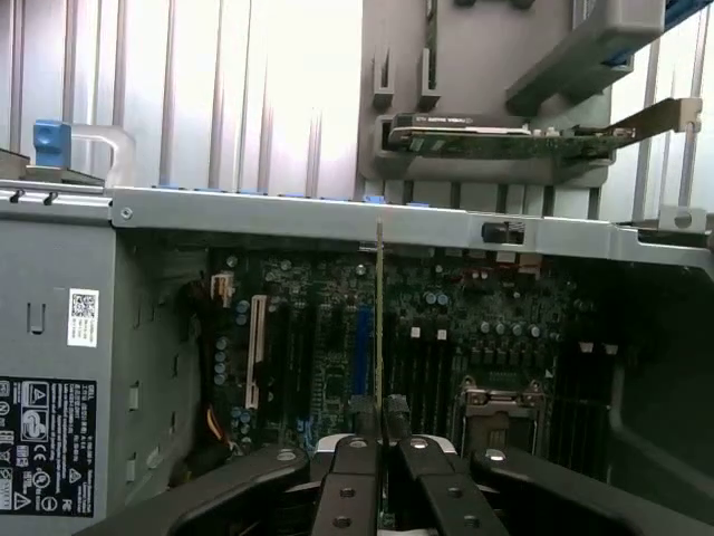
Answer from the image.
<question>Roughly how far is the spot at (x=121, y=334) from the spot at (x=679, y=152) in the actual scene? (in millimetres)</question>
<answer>Approximately 444 millimetres.</answer>
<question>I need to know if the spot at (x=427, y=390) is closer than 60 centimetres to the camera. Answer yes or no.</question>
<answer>Yes.</answer>
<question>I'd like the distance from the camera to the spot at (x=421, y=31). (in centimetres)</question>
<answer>Approximately 34.8 centimetres.</answer>
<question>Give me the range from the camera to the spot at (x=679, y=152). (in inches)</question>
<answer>Approximately 14.7 inches.</answer>
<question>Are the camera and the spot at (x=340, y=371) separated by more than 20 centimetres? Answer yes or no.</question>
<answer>Yes.</answer>
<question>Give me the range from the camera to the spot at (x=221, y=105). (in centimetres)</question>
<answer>Approximately 35.2 centimetres.</answer>
